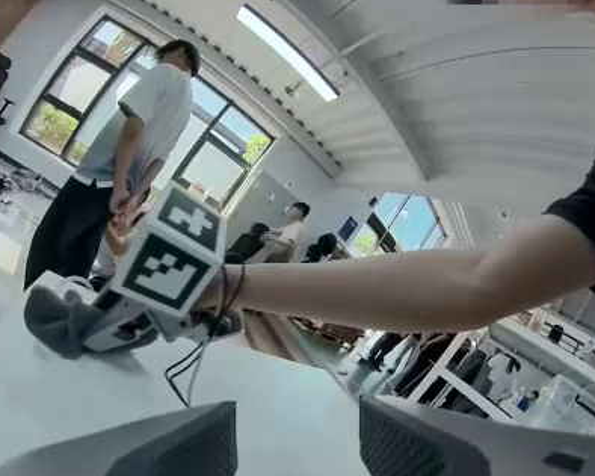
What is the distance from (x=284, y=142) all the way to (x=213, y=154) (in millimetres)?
1111

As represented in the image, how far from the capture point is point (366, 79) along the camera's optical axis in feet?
6.24

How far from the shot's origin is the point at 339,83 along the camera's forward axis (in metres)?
2.36

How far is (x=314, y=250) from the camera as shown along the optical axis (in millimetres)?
3996

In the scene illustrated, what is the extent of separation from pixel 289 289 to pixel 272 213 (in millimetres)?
3118

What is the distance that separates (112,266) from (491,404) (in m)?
2.49

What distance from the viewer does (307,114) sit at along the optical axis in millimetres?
3281

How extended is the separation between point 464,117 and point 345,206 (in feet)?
8.79

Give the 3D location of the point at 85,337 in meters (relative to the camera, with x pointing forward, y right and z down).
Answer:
(0.178, -0.233, 0.096)

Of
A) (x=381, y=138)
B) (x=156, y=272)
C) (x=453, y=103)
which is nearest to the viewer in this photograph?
(x=156, y=272)

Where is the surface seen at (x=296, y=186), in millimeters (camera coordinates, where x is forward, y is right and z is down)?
(3803, -13, -848)

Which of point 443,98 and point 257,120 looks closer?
point 443,98

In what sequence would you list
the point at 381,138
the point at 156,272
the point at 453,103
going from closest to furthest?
the point at 156,272, the point at 453,103, the point at 381,138

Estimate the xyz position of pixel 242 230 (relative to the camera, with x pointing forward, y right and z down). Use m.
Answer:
(3.159, -0.764, -0.116)

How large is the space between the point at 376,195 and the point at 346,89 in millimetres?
2491

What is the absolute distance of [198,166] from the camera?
3396mm

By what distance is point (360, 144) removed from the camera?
3173mm

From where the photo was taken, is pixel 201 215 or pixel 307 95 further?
pixel 307 95

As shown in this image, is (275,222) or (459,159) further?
(275,222)

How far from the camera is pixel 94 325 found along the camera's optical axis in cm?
18.3

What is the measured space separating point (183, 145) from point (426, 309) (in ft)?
12.61

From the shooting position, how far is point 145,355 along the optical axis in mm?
282

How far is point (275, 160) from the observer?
141.74 inches
